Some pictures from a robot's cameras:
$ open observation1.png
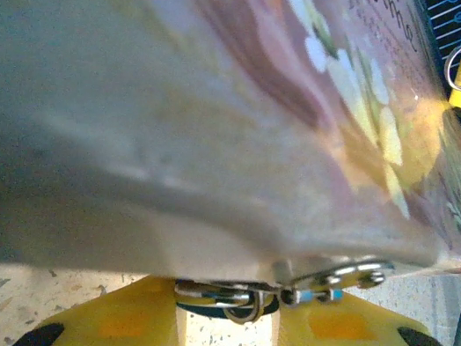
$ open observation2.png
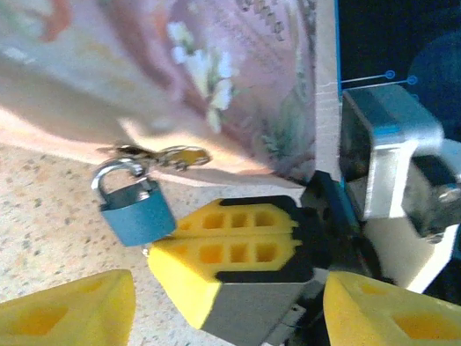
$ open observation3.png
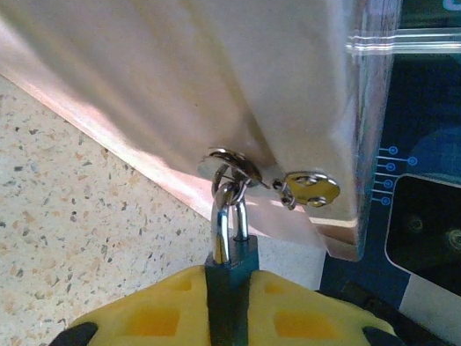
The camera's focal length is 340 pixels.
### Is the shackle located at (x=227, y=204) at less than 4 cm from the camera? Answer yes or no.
No

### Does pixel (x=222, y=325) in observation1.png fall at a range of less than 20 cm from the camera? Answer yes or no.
Yes

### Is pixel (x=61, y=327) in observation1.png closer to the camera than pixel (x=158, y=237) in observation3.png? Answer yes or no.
Yes

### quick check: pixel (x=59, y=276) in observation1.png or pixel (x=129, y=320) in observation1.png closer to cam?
Pixel (x=129, y=320) in observation1.png

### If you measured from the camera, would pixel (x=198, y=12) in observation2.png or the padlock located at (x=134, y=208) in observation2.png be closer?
Pixel (x=198, y=12) in observation2.png

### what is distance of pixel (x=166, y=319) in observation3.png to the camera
7.0 cm

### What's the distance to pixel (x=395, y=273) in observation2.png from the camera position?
14.6 cm

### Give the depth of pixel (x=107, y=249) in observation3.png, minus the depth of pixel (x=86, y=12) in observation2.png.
5.5 cm

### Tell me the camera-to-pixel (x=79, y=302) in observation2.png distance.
7.2 cm

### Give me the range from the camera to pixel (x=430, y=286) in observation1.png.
36.4 cm

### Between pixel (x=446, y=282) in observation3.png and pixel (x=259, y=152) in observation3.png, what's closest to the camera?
Pixel (x=259, y=152) in observation3.png

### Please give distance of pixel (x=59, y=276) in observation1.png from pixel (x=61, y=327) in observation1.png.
3.3 cm

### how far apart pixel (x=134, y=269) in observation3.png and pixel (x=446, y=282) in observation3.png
12.9 cm

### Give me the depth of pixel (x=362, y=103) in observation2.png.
13.1 cm

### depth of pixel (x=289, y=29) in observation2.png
18.1 cm

